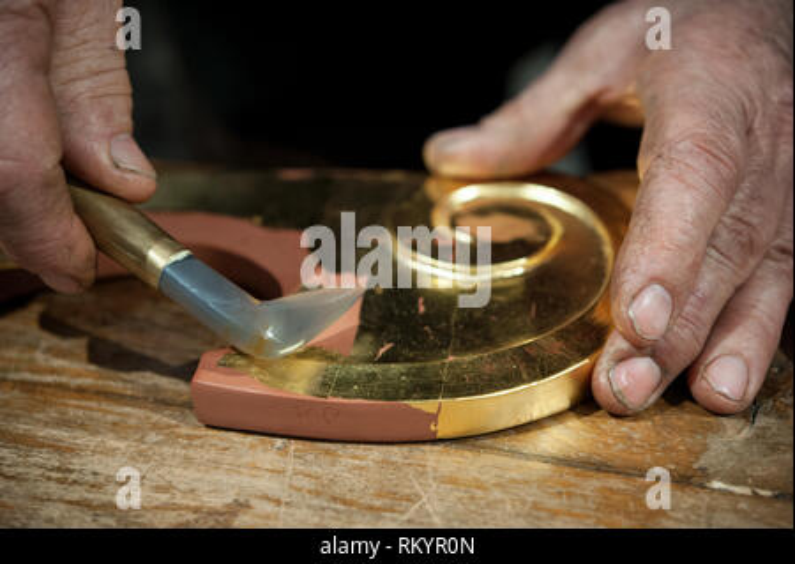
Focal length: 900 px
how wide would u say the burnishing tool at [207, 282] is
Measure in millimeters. 12 millimeters wide.
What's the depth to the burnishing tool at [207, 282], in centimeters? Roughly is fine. The depth is 23 centimeters.
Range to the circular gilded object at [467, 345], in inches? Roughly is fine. About 9 inches.
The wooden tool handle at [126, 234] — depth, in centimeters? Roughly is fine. About 23 centimeters.
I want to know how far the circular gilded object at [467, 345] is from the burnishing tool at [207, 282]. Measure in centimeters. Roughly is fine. About 7 centimeters.
